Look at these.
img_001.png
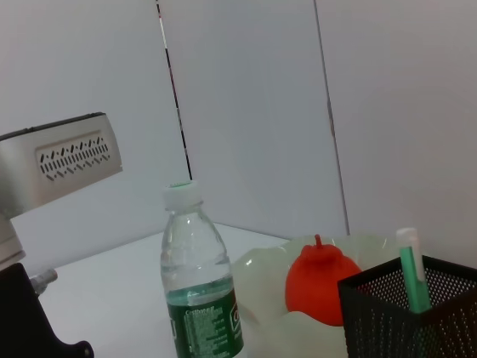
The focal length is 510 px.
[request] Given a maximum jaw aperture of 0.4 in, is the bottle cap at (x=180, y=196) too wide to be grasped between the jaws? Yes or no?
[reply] Yes.
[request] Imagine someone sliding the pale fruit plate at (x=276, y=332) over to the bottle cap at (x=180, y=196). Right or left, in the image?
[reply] Left.
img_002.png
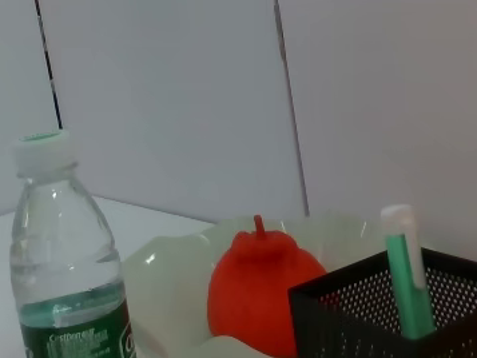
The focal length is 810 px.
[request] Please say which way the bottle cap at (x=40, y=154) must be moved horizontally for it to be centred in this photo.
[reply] Right.
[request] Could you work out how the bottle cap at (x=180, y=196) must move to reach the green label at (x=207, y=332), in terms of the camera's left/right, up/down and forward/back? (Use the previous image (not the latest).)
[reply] 0.9 in right / 4.3 in down / 0.0 in back.
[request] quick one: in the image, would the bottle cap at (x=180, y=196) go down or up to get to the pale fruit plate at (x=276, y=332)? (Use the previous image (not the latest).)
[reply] Down.
